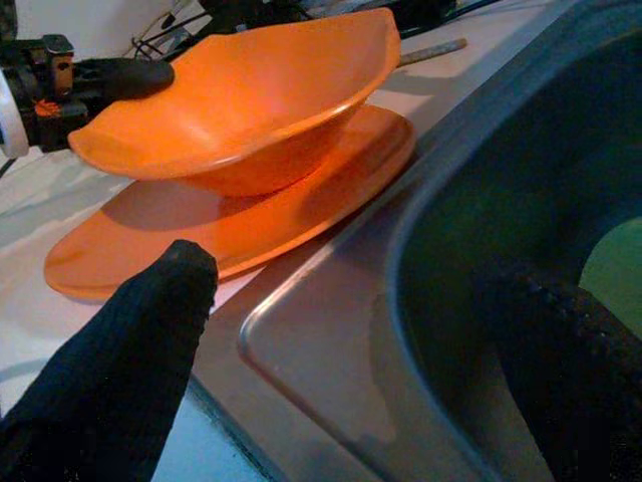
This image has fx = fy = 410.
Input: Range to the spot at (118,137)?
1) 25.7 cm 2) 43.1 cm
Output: 1
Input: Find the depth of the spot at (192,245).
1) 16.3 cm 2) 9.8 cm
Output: 2
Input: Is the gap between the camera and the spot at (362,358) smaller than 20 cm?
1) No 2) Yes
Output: 2
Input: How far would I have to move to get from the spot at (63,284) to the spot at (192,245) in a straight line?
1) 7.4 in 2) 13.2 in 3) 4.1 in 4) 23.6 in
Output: 1
